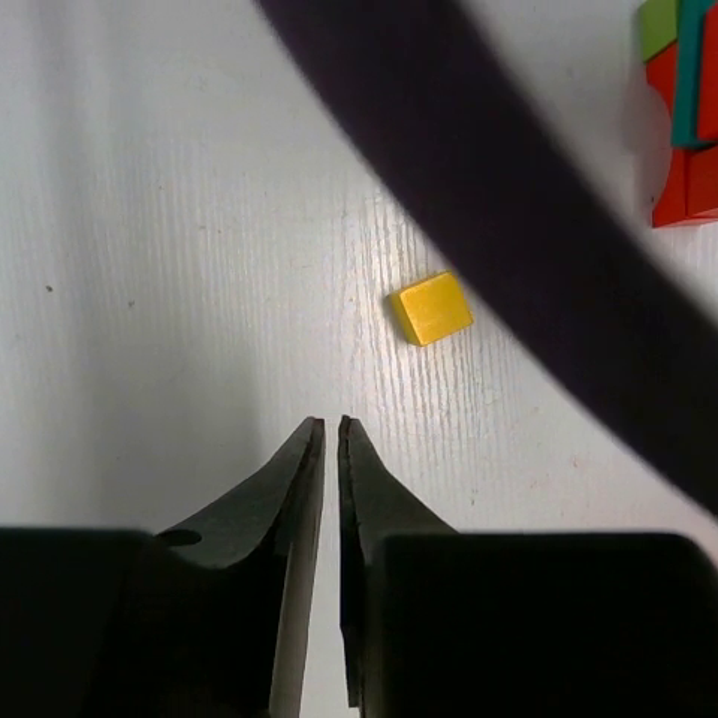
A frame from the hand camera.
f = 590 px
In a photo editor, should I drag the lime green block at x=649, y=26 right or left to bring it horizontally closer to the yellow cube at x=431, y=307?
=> left
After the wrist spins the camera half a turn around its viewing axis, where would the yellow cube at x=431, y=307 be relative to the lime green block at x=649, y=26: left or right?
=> right
